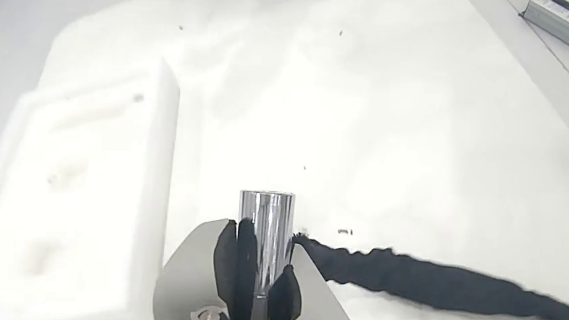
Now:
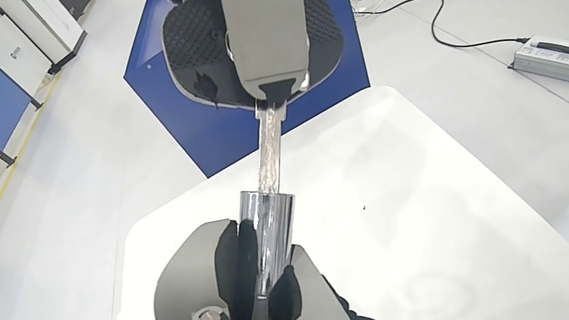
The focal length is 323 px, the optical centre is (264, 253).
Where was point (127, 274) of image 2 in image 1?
[46, 72]
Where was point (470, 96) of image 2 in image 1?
[474, 32]
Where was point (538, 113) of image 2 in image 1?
[531, 66]
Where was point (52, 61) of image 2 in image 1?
out of view
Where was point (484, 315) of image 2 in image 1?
[439, 146]
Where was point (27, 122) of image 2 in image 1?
out of view
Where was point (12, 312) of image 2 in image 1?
out of view
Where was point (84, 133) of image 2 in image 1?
out of view
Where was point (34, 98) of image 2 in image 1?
out of view
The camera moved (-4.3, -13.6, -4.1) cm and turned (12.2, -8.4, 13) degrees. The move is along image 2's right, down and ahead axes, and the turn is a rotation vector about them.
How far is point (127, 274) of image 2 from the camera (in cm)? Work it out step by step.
Same point in image 1: (46, 72)
Lens distortion: too large to triangulate
Depth by eye ≈ 61.5 cm
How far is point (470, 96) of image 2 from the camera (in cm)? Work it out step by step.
Same point in image 1: (474, 32)
Lens distortion: too large to triangulate
Depth by eye ≈ 126.4 cm
